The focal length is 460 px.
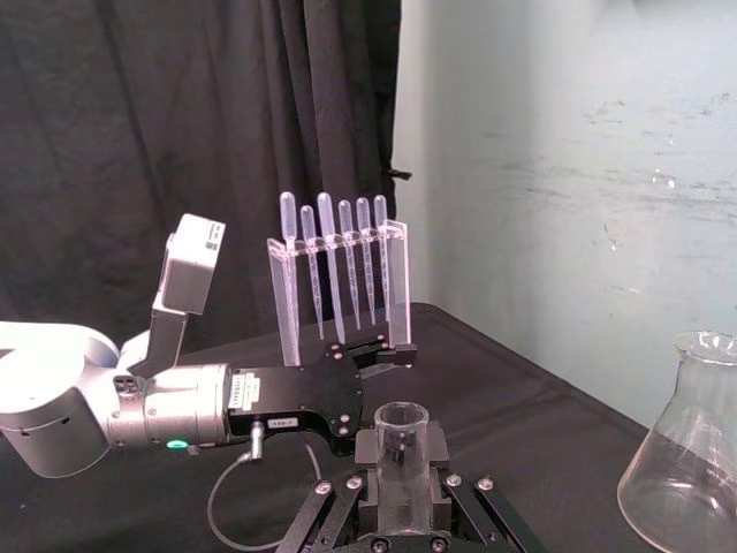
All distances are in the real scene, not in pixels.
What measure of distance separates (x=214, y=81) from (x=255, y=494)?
0.971 meters

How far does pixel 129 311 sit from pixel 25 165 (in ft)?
1.299

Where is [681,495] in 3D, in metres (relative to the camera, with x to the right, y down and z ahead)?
(0.220, 0.152, 0.321)

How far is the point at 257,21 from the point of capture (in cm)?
97.0

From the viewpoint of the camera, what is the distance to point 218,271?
3.876 ft

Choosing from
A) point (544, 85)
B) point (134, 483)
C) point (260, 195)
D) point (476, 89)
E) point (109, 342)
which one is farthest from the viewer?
point (260, 195)

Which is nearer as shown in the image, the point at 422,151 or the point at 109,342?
the point at 109,342

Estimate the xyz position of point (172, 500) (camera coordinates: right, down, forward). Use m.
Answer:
(-0.181, 0.196, 0.406)

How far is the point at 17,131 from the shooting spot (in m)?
0.978

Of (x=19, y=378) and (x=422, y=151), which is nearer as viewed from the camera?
(x=19, y=378)

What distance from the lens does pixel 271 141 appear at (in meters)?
1.051

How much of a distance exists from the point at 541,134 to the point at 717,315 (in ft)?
1.432

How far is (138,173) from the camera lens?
106.8 centimetres

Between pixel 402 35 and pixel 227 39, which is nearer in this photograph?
pixel 227 39

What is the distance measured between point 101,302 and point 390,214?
76.7cm

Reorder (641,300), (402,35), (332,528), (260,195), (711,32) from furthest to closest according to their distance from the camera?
1. (402,35)
2. (260,195)
3. (641,300)
4. (711,32)
5. (332,528)

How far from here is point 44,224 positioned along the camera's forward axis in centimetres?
103.8

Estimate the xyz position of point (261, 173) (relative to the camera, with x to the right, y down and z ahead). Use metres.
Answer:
(-0.266, -0.265, 1.087)

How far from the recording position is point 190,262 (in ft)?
0.776

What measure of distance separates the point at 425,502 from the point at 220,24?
1.156 m

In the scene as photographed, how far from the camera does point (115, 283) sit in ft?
3.670

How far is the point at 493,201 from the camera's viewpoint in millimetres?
1047

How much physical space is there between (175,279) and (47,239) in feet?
3.429
